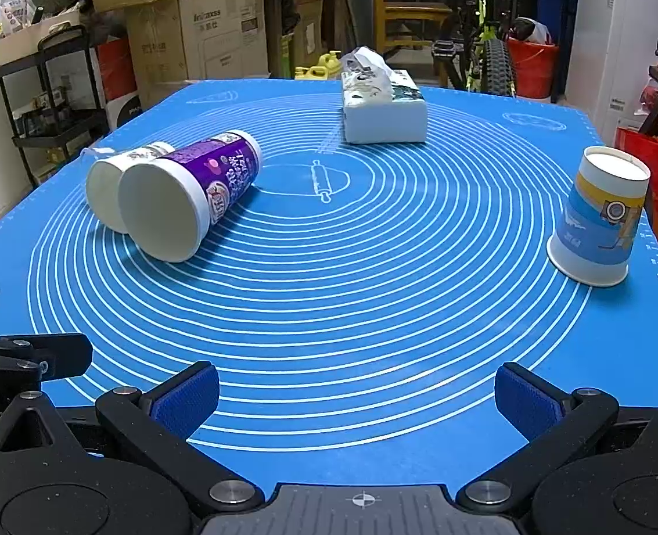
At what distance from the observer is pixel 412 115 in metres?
0.440

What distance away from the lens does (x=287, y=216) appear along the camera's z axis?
14.09 inches

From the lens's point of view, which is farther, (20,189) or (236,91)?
(20,189)

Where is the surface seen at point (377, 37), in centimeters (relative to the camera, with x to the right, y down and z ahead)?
(22.1, -114.2, 193.1)

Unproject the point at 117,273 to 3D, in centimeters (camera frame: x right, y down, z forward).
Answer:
(-16.7, 0.5, 31.4)

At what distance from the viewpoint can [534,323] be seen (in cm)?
25.0

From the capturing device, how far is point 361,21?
202.9 cm

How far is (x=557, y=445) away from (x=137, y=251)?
1.108 ft

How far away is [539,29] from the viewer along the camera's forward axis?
178.4 cm

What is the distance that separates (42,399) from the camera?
77mm

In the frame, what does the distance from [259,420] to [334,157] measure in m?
0.301

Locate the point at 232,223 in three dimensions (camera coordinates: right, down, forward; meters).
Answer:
(-0.081, -0.036, 0.356)

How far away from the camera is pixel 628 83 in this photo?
1.122 meters

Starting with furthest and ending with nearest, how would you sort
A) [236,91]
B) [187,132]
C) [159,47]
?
[159,47] → [236,91] → [187,132]

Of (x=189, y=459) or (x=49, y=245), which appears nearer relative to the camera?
(x=189, y=459)

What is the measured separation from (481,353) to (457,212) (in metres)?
0.151

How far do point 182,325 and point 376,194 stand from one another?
0.202 meters

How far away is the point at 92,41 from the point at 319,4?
1.032 meters

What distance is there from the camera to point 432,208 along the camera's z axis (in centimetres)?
35.8

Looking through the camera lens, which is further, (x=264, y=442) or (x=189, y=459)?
(x=264, y=442)

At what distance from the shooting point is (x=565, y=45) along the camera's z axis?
1717 millimetres

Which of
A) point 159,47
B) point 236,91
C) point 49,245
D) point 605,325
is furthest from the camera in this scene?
point 159,47

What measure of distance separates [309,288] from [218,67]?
3.640ft
